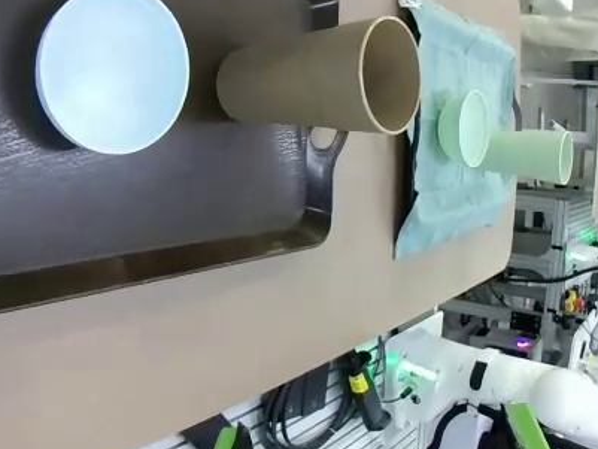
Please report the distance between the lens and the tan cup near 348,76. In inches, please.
Somewhere near 14.6in.
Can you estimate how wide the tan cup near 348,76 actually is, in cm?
Around 7.4cm across.
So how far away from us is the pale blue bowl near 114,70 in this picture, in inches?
I'd estimate 13.4in.
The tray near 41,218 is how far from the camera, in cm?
I'd estimate 35.9cm.
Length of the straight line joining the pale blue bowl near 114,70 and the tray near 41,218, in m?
0.122m or so.
